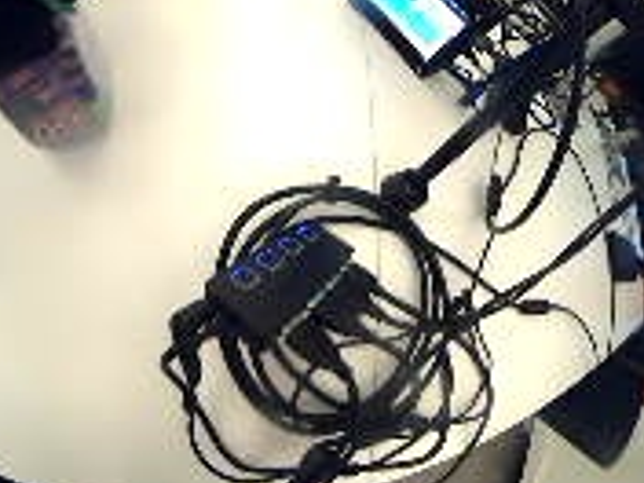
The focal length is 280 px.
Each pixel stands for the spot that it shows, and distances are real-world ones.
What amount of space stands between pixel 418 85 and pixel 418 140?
0.072 metres

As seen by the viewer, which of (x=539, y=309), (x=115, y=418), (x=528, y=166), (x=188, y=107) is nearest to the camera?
(x=115, y=418)

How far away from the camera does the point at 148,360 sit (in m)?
0.139

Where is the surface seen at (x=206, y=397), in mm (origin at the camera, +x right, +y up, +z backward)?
(-73, -98, -150)

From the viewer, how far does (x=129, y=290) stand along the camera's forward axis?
14.2cm

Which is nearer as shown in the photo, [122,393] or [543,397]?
[122,393]

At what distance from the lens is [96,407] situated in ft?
0.400

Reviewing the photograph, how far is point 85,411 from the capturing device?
4.68 inches

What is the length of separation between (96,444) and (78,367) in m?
0.056

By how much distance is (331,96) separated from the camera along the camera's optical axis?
216 mm

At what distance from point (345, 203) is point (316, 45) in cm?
15.2

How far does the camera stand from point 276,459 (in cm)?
15.6

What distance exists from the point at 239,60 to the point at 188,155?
0.094 meters

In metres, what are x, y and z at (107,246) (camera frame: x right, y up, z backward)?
(-0.131, -0.002, -0.142)

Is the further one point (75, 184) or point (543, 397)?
point (543, 397)

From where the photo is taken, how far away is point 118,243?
144mm

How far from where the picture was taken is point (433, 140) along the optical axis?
0.818 feet

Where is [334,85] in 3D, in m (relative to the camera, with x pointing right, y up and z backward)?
(0.011, 0.133, -0.219)

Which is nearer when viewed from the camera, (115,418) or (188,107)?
(115,418)

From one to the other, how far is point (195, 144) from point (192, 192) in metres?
0.034

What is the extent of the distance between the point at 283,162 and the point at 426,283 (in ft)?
0.459

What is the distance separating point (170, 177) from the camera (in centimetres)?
16.2

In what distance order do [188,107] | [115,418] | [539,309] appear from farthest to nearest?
[539,309] → [188,107] → [115,418]
